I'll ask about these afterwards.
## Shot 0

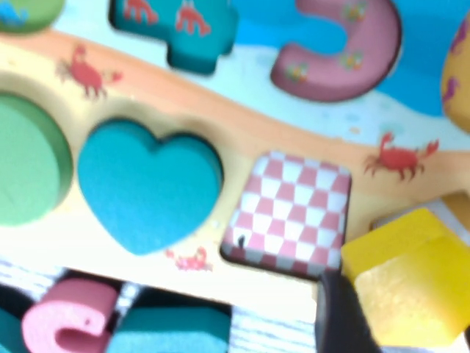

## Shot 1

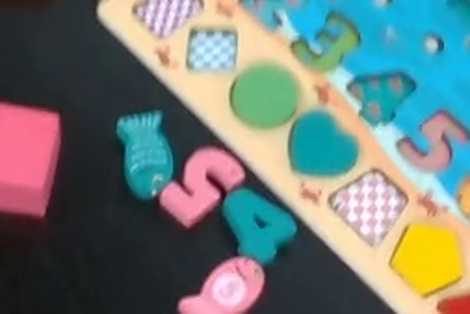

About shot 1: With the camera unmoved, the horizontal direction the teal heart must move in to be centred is left.
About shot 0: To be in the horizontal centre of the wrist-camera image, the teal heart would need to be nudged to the right.
